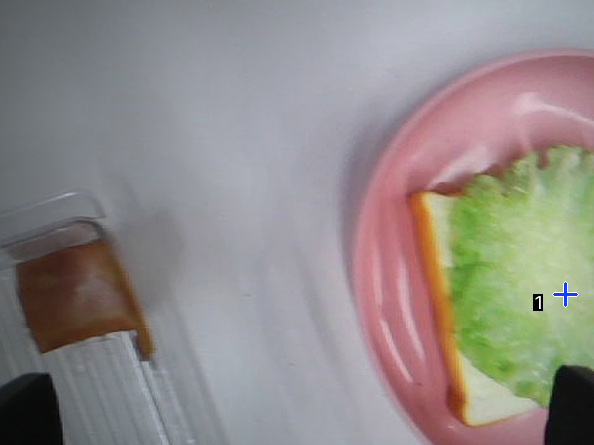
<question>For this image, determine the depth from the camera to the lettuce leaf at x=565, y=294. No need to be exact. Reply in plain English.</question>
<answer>The lettuce leaf at x=565, y=294 has a depth from the camera of 28cm.</answer>
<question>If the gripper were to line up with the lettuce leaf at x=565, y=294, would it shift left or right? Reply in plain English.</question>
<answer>In this image, the lettuce leaf at x=565, y=294 sits on the gripper's right.</answer>
